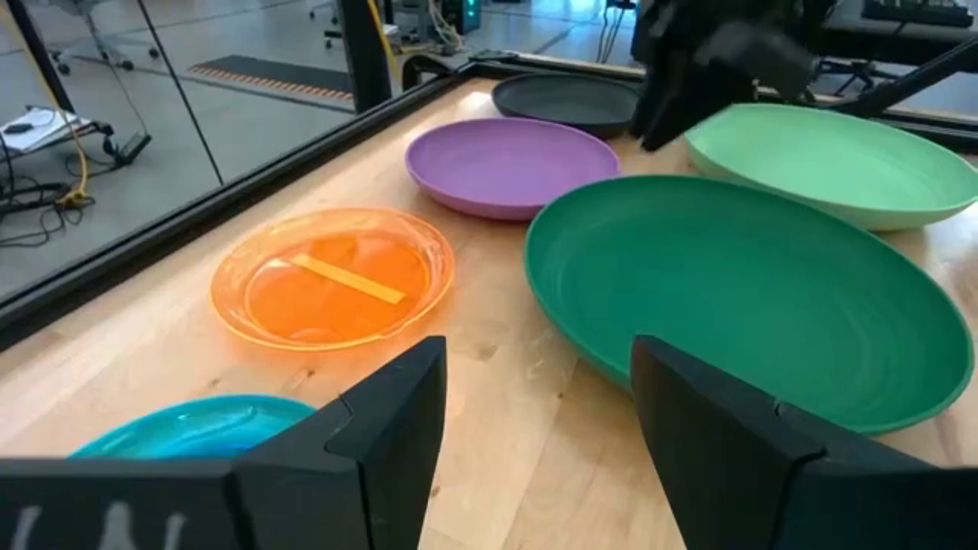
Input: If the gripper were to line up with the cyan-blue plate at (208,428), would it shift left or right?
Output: My answer: left.
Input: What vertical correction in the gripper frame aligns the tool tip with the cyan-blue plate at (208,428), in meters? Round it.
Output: In the end effector's frame, the vertical correction needed to align with the cyan-blue plate at (208,428) is 0.09 m down.
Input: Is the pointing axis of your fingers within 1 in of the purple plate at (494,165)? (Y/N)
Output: Y
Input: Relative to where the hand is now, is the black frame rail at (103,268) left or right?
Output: Left for the black frame rail at (103,268).
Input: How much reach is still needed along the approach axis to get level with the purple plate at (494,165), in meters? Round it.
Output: Something like 0.39 m.
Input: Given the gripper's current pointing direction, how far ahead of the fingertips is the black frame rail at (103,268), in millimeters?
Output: 210 mm from the fingertips.
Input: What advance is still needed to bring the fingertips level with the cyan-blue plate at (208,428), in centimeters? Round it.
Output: About 10 cm, forward only.
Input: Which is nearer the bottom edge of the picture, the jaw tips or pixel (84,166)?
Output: The jaw tips are nearer the bottom of the picture than pixel (84,166).
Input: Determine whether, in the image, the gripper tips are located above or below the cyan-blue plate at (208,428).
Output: The gripper tips appear above the cyan-blue plate at (208,428) in the image.
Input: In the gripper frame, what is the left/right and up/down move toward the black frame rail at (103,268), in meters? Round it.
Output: Move 0.27 m to the left and 0.05 m down.
